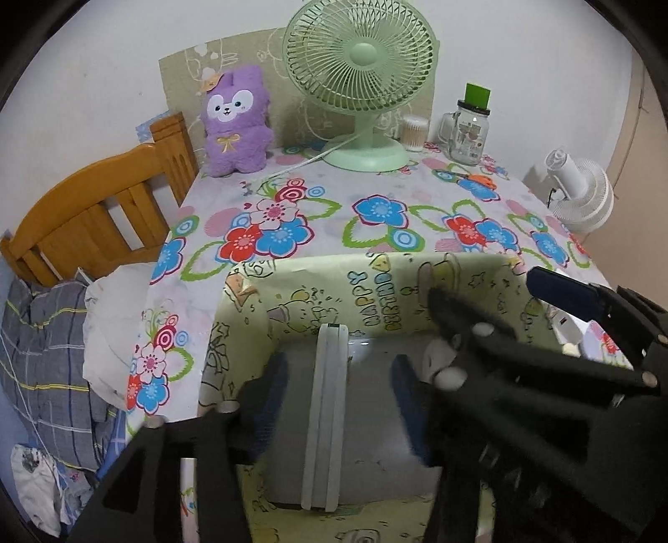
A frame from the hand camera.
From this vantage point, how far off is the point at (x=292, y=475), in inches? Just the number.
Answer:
5.7
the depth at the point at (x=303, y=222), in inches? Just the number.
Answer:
12.8
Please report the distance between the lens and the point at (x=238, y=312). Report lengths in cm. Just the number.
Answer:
13.8
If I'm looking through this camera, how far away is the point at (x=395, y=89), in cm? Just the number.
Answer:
27.2
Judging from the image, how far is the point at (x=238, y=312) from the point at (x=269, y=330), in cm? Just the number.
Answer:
4.5
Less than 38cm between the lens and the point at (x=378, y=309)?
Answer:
yes
